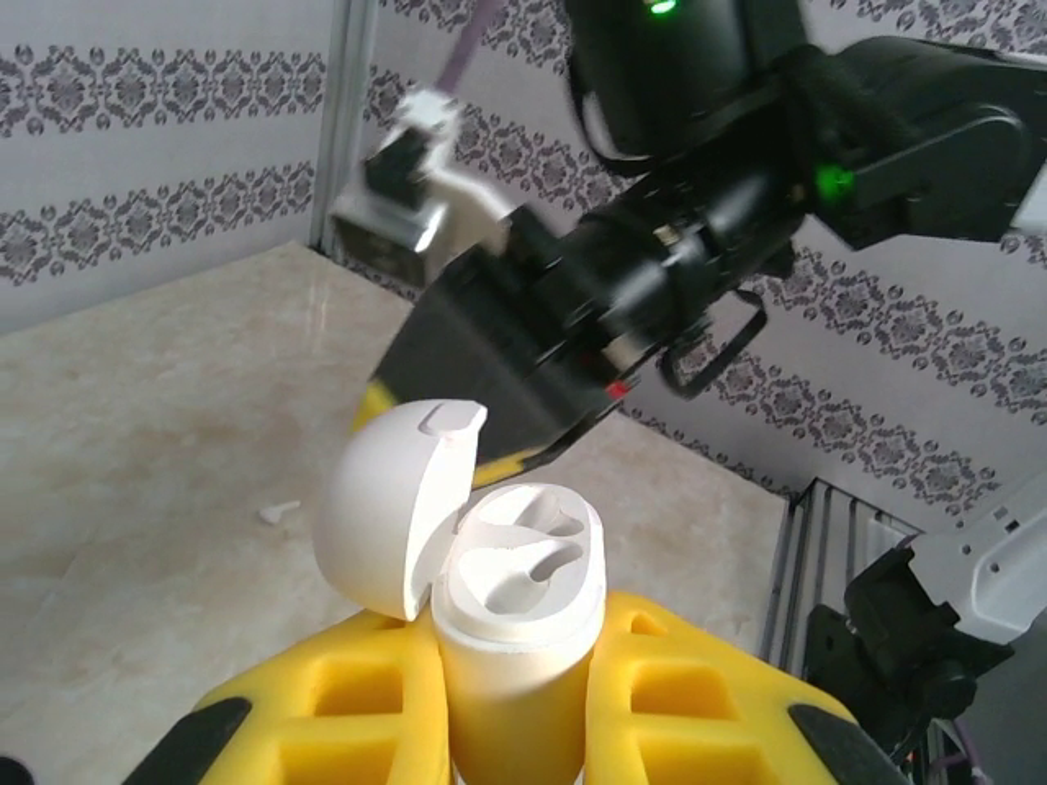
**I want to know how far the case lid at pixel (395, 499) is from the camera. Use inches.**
Roughly 2.8 inches.

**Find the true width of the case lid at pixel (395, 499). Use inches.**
Around 0.6 inches across.

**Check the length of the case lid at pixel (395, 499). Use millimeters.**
28 millimeters end to end.

